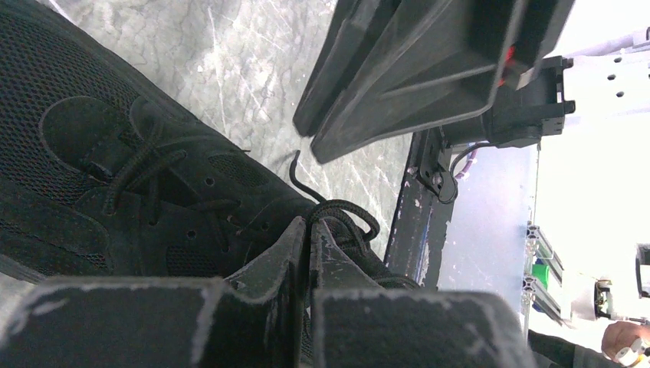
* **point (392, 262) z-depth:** 37.1 cm
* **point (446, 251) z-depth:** 45.6 cm
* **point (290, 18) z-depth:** 28.3 cm
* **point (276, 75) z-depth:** 27.0 cm
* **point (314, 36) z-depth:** 30.2 cm
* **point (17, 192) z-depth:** 10.9 cm
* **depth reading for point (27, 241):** 11.6 cm
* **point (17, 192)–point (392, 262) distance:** 32.8 cm
